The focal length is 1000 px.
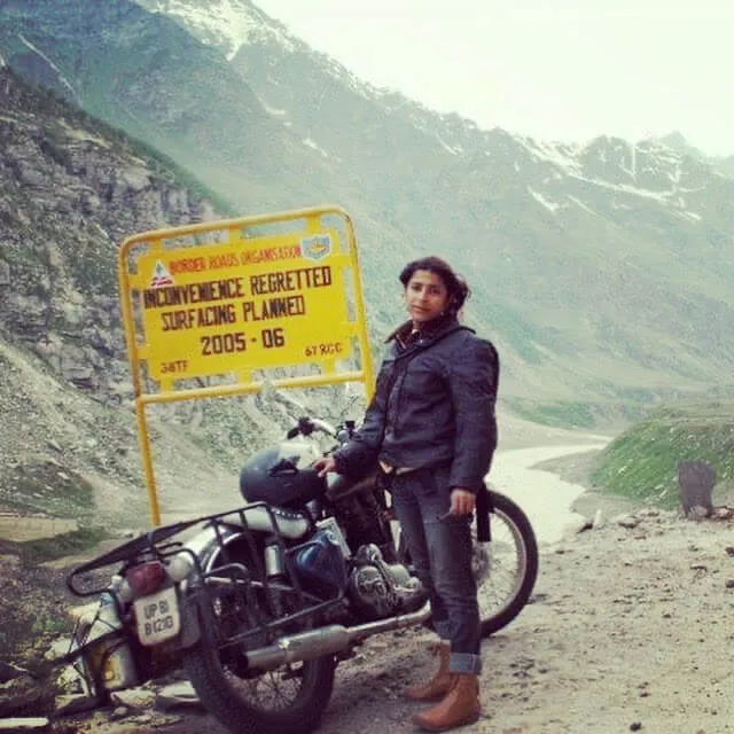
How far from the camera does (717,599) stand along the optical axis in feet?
21.4

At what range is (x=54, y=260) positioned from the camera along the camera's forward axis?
36688mm

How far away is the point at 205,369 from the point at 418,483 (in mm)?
2998

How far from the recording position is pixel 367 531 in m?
5.44

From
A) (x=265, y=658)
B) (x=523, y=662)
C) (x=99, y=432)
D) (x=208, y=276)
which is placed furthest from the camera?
(x=99, y=432)

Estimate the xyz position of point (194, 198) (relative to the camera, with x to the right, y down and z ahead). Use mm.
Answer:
(-9063, -8822, 52594)

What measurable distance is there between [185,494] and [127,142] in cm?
2965

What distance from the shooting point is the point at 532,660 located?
5.55 metres

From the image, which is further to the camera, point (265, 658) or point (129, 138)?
point (129, 138)

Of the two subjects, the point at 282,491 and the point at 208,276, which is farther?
the point at 208,276

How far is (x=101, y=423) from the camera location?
31.5 meters

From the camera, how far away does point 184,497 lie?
2848cm

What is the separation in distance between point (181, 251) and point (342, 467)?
2999mm

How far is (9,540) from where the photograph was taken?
15.8 meters

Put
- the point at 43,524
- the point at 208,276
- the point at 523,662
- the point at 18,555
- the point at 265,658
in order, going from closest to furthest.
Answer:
1. the point at 265,658
2. the point at 523,662
3. the point at 208,276
4. the point at 18,555
5. the point at 43,524

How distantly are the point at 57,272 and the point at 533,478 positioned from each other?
26.9m

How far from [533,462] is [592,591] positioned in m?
58.3

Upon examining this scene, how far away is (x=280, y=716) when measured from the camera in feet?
15.1

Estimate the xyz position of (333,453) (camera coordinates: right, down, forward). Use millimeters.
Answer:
(-170, 435, 5035)

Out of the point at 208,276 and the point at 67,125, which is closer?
the point at 208,276

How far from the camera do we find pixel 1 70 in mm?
44625

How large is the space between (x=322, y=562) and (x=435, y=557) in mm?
561

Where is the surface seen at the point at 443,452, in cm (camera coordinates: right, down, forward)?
(35, 39, 461)
